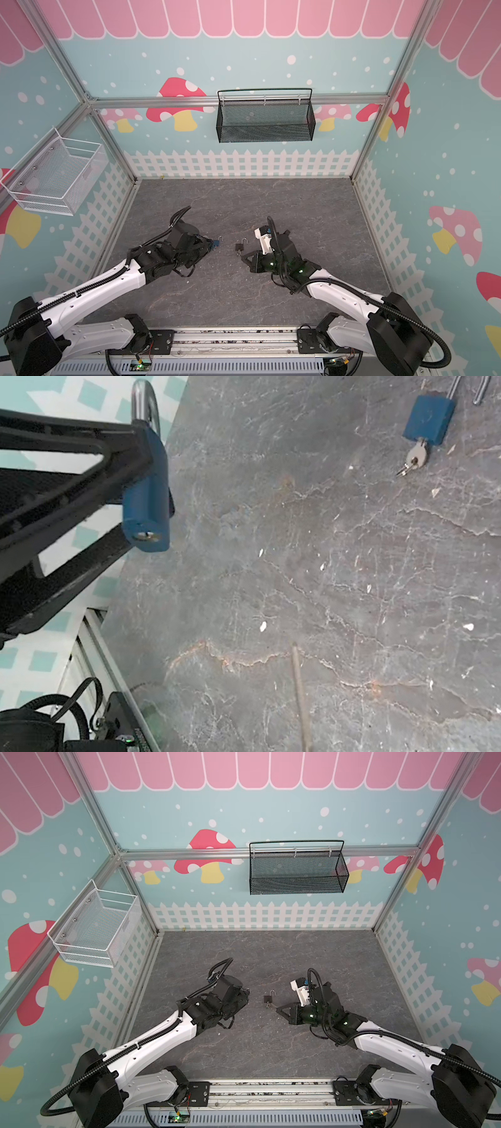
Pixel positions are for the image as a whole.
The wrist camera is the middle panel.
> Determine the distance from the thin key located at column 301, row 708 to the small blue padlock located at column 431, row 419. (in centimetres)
About 18.3cm
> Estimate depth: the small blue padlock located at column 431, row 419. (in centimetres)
About 24.9cm
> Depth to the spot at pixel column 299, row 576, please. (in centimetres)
About 33.2cm
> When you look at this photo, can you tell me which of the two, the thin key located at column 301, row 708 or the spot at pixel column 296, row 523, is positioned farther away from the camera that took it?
The spot at pixel column 296, row 523
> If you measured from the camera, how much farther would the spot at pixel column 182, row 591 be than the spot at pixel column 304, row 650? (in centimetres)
About 17.3cm
